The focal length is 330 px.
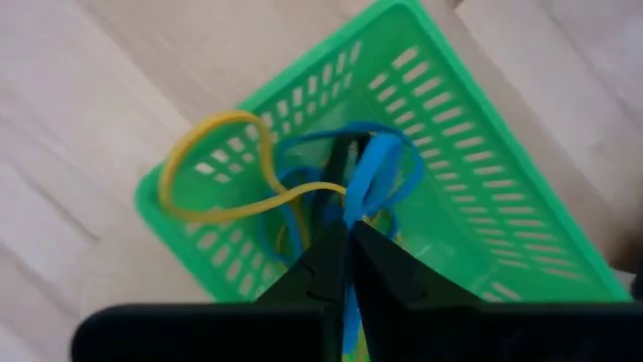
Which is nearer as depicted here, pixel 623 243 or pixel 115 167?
pixel 115 167

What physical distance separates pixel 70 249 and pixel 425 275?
0.507ft

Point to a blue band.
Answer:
[371, 172]

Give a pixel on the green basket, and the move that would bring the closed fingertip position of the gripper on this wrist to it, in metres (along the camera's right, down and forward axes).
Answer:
[502,191], offset (0.064, -0.014, 0.023)

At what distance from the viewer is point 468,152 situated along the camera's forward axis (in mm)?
132

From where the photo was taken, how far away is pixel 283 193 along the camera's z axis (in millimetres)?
131

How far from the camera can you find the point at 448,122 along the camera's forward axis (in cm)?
13.0

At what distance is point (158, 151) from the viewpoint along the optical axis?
5.90 inches

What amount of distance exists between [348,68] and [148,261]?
12.4 centimetres

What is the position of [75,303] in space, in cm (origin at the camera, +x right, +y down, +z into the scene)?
(-11.0, 5.6, 14.5)

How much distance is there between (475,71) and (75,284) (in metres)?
0.222

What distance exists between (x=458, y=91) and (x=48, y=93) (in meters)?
0.172

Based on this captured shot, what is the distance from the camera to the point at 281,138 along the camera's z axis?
146 mm

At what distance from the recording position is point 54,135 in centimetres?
14.3

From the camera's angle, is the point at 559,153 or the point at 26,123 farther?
the point at 559,153

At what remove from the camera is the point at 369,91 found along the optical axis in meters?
0.156

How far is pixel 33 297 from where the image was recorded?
0.468ft

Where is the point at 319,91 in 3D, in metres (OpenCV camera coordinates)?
(0.000, -0.035, 0.130)
